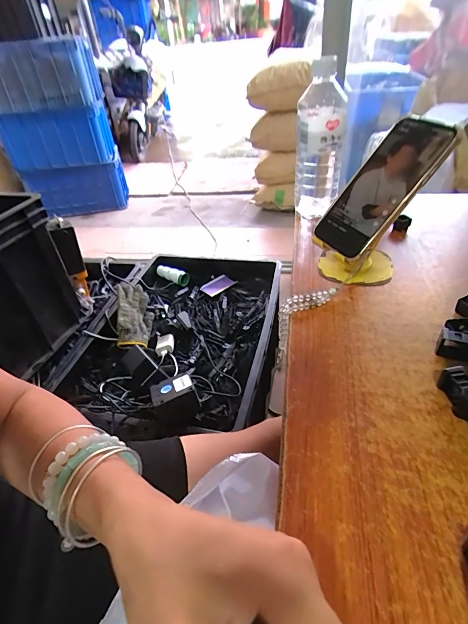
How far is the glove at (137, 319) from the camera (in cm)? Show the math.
Edges: (130, 283), (132, 345)
Physical size parallel to the image plane ≈ 15.8 cm
Size in pixels = √((132 − 130)² + (345 − 283)²) = 62 px
Focal length ≈ 350 px
Depth = focal length × physical size ÷ size in pixels = 350 × 15.8 ÷ 62 = 89.2 cm
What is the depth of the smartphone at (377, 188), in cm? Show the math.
Edges: (439, 121), (333, 251)
Physical size parallel to the image plane ≈ 18.9 cm
Size in pixels = √((439 − 333)² + (251 − 121)²) = 168 px
Depth = focal length × physical size ÷ size in pixels = 350 × 18.9 ÷ 168 = 39.4 cm
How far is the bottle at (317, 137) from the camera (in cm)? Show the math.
Edges: (326, 56), (313, 219)
Physical size parallel to the image plane ≈ 24.6 cm
Size in pixels = √((326 − 313)² + (219 − 56)²) = 164 px
Depth = focal length × physical size ÷ size in pixels = 350 × 24.6 ÷ 164 = 52.5 cm
